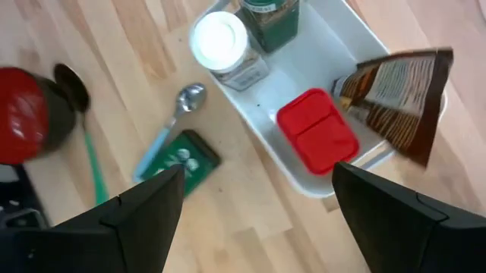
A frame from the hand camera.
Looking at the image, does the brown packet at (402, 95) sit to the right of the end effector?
yep
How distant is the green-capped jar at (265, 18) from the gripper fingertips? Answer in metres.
0.142 metres
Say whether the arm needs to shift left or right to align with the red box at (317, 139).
right
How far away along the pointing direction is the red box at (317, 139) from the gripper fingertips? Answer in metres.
0.089 metres
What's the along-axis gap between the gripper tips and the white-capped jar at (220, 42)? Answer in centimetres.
10.3 centimetres
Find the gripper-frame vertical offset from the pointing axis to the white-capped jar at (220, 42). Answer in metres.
up 0.056 metres
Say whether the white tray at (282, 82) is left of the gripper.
nope
